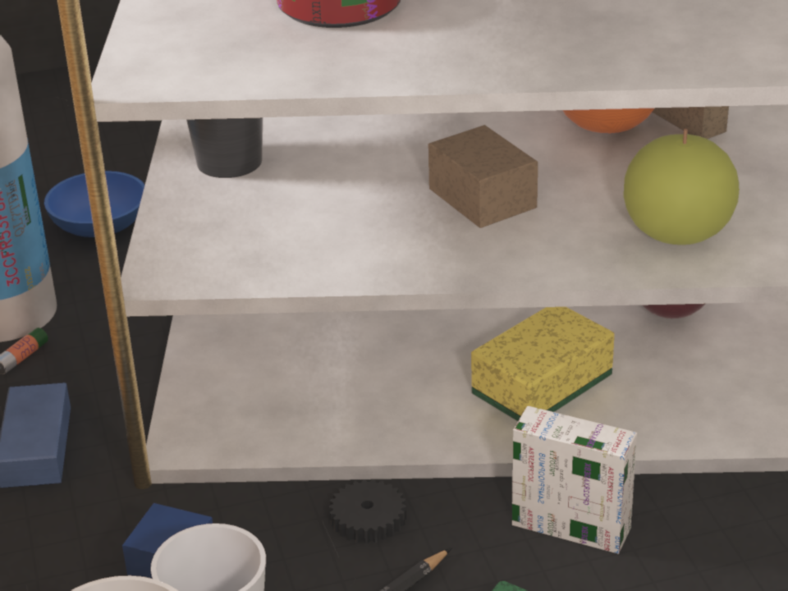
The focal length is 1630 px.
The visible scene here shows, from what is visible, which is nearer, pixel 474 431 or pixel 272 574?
pixel 272 574

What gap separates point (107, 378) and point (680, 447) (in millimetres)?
446

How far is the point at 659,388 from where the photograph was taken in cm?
122.7

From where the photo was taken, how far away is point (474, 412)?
121.0 centimetres

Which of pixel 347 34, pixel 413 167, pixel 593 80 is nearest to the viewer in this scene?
pixel 593 80

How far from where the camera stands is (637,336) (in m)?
1.28

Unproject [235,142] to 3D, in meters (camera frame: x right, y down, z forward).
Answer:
(-0.116, -0.112, 1.196)

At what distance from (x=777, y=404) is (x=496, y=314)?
0.24 m

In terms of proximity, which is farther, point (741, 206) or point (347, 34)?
point (741, 206)

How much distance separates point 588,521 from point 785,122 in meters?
0.37

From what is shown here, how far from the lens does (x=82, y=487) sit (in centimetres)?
117.3

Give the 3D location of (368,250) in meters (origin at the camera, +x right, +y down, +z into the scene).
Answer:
(-0.017, -0.031, 1.126)

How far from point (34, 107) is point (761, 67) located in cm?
88.4

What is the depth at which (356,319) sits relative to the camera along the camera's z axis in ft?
4.31

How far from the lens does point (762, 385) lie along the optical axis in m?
1.23

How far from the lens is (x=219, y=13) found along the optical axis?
1.11 m

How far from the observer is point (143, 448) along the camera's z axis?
3.775 feet

